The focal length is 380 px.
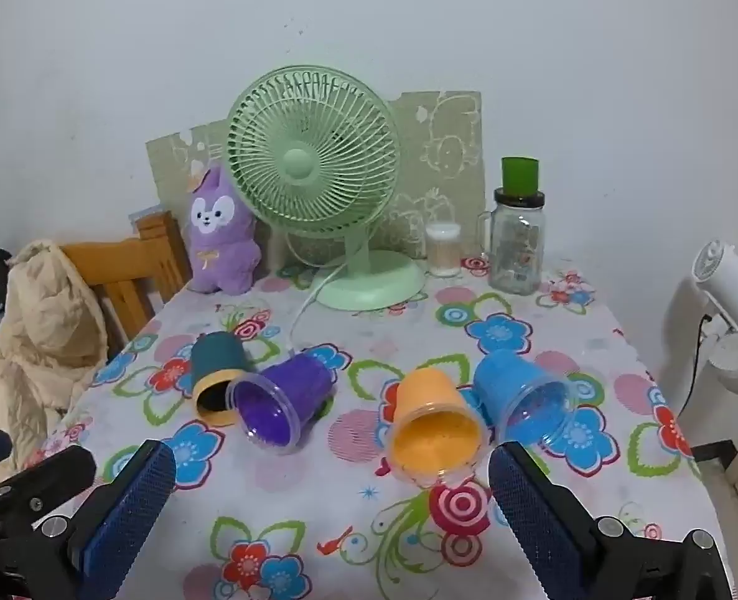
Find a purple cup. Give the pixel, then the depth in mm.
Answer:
(283, 399), 290 mm

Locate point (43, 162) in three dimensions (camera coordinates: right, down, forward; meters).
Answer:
(-0.749, -0.354, 0.617)

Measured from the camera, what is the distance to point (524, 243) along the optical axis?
0.49 meters

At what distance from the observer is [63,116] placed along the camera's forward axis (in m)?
0.57

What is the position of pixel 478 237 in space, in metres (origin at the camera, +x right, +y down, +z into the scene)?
(0.191, -0.110, 0.641)

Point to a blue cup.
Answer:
(524, 402)

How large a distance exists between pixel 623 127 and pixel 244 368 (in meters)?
0.70

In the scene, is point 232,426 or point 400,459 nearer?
point 400,459

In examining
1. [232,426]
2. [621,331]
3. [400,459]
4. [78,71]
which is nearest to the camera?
[400,459]

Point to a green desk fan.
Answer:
(316,178)

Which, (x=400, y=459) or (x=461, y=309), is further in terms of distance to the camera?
(x=461, y=309)

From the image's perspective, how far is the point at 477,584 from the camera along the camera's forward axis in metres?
0.20

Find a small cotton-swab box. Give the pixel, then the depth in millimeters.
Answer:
(443, 249), 575 millimeters

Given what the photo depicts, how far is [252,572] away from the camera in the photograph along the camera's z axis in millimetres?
213

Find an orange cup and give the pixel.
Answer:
[434, 424]

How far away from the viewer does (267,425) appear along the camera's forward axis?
0.34m

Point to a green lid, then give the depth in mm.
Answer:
(520, 177), 461 mm

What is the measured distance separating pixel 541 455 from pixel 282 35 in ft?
2.18

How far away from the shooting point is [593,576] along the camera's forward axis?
52 mm

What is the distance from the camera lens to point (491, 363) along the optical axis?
0.32m

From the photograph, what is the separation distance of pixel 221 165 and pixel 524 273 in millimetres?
517

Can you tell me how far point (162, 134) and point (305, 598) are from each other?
736 millimetres

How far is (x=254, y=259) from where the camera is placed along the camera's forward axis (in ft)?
2.01
